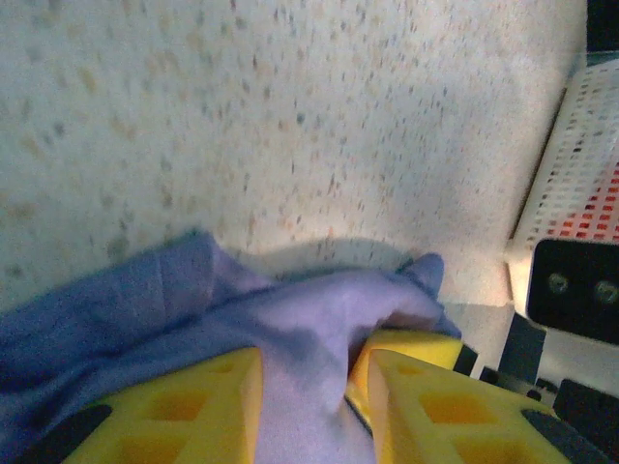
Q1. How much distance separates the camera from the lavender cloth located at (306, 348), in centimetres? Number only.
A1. 11.4

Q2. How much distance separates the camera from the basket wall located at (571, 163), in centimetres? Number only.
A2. 40.3

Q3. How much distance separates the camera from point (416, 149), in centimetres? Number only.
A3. 17.8

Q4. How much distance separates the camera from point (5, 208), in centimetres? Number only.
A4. 6.2

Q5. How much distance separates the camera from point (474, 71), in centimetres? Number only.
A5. 21.5

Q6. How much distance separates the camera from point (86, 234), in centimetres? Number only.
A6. 7.3

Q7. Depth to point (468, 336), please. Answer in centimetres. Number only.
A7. 36.6

